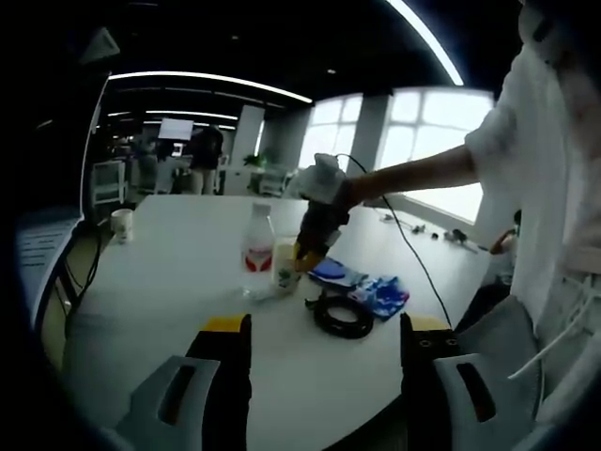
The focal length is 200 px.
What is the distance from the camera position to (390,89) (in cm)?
254.7

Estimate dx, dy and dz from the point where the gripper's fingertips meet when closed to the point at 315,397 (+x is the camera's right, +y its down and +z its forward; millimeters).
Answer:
(-4, 152, 56)

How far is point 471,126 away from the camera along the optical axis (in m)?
1.707

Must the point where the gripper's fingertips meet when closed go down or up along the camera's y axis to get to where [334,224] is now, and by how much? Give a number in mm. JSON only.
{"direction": "up", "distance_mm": 63}

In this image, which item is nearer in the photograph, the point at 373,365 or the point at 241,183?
the point at 373,365

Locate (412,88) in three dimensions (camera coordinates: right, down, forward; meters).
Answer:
(1.439, -2.238, 2.275)

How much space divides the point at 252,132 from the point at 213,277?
5.975 metres

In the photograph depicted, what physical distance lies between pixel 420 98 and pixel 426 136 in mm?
683

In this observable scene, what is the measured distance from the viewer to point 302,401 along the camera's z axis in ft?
0.566

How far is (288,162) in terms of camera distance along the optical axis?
509.3cm

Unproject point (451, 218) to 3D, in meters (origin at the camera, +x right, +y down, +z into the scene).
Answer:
(1.634, -0.168, 2.110)

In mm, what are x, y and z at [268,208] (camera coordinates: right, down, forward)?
(-82, -37, 302)

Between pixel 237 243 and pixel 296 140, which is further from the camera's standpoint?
pixel 296 140

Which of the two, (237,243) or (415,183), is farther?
(237,243)

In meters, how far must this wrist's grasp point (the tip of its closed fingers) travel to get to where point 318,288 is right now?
0.309

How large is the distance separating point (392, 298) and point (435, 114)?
2.855 m

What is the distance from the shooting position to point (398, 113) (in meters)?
2.574

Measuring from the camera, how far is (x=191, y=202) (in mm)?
811

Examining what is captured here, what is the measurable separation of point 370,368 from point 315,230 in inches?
9.85

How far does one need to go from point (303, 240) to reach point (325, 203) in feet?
0.294

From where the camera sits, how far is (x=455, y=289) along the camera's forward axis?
526 mm

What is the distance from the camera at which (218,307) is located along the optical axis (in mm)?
290

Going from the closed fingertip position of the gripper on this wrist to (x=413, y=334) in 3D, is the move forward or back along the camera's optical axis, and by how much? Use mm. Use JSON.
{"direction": "back", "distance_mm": 43}

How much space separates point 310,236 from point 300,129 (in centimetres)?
505.5

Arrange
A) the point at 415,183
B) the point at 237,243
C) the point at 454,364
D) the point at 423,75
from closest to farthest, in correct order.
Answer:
1. the point at 454,364
2. the point at 415,183
3. the point at 237,243
4. the point at 423,75

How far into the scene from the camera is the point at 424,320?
0.091m

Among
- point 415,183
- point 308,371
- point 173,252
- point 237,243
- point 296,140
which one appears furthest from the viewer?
point 296,140
